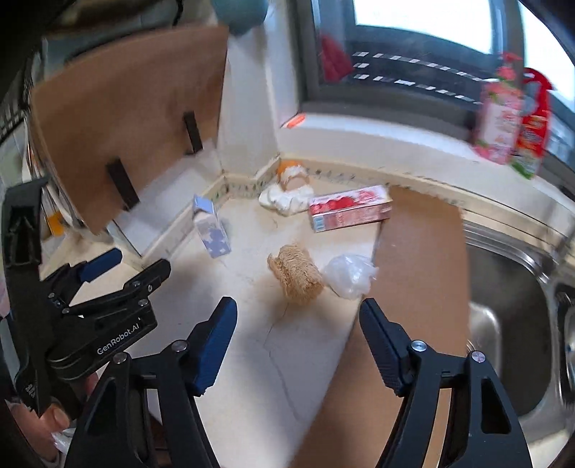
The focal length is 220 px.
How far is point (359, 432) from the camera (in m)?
0.169
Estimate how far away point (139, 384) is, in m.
0.059
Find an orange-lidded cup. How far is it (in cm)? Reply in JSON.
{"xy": [293, 175], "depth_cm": 44.7}
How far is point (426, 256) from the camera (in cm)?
31.7
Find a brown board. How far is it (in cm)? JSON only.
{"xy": [413, 273], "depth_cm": 29.9}
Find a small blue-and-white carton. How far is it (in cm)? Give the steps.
Position in the image: (212, 233)
Endpoints: (197, 231), (220, 221)
Span in the image = sqrt((220 - 197)^2 + (231 - 221)^2) = 25 px
Real span ≈ 3.9 cm
Depth = focal length * real span / span in the image = 220 * 3.9 / 25 = 34.3 cm
